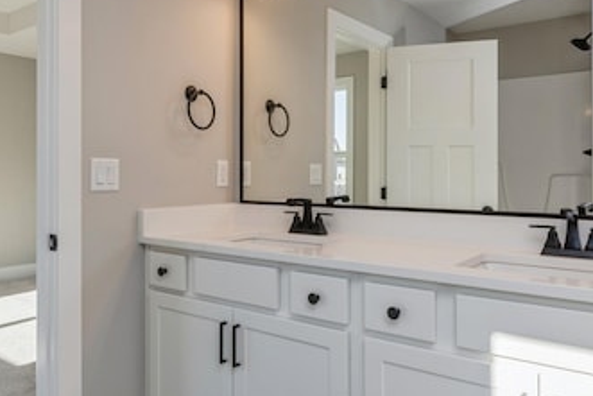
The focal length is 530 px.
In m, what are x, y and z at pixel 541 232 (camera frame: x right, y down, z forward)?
(0.77, 0.11, 1.78)

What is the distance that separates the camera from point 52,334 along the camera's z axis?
1.78m

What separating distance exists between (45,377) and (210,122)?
1212 millimetres

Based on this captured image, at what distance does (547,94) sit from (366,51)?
2.29ft

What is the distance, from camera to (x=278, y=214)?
2368mm

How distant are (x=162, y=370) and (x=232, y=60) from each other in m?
1.40

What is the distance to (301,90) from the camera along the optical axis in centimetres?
236

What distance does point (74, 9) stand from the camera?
177cm

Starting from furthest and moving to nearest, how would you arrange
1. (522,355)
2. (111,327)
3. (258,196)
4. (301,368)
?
1. (258,196)
2. (111,327)
3. (301,368)
4. (522,355)

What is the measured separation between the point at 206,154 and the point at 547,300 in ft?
4.97

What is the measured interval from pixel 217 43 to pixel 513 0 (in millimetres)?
1213

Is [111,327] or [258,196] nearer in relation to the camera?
[111,327]

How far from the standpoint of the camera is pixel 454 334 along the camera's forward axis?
55.2 inches

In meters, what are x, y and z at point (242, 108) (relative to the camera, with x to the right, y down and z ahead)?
(-0.26, -0.42, 2.47)

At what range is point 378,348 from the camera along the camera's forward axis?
1518mm

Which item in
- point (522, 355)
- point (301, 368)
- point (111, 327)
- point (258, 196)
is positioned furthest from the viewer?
point (258, 196)

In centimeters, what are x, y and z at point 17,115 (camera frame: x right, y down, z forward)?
(-300, -88, 544)

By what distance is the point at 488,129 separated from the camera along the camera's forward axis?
191 cm

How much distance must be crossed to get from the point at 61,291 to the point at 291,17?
58.4 inches

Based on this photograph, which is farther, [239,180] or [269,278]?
[239,180]

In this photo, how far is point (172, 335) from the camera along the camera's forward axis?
199 cm

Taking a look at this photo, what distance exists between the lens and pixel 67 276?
5.88 ft

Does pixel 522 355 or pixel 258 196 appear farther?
pixel 258 196
